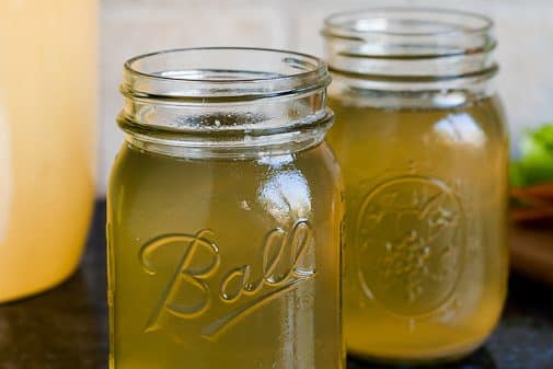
the glass jar located at column 418, row 180 depth value:
660 millimeters
the jar rim located at column 222, row 72 camera distance:
613 millimeters
depth of the surface at column 440, row 263:
666 millimeters
